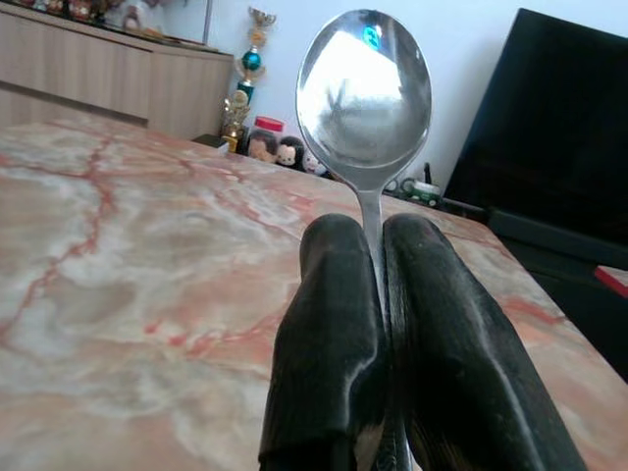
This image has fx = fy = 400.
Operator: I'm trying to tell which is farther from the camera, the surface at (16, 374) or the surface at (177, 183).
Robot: surface at (177, 183)
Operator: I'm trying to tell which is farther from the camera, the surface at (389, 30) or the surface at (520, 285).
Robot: surface at (520, 285)
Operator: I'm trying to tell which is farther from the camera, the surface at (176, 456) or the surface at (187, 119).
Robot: surface at (187, 119)
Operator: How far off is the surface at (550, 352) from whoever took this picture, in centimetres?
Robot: 41.2
